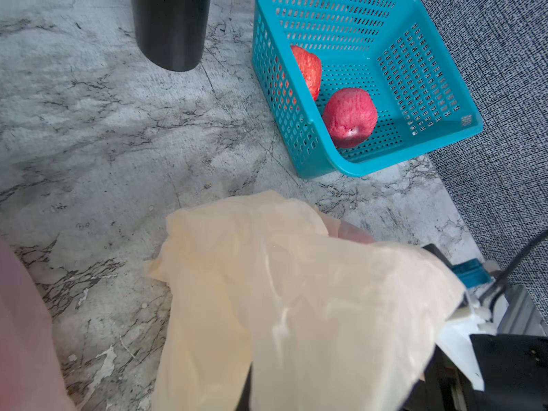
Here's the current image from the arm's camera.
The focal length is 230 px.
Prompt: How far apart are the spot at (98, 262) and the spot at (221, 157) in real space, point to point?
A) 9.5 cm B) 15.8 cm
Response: B)

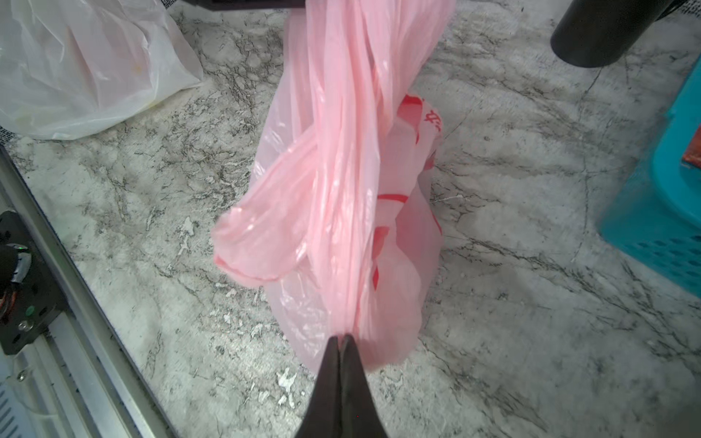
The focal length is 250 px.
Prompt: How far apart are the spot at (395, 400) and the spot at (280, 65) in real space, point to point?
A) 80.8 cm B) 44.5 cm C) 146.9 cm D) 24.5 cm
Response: B)

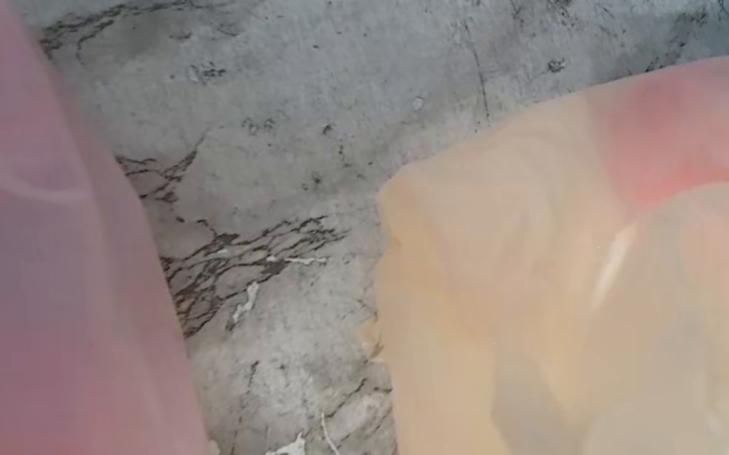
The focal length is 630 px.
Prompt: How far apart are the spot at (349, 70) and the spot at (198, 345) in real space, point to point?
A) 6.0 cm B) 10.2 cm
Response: B)

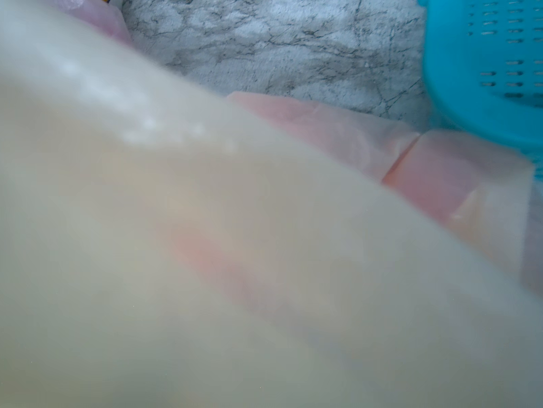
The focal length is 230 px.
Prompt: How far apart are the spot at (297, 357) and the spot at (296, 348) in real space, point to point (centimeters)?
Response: 0.5 cm.

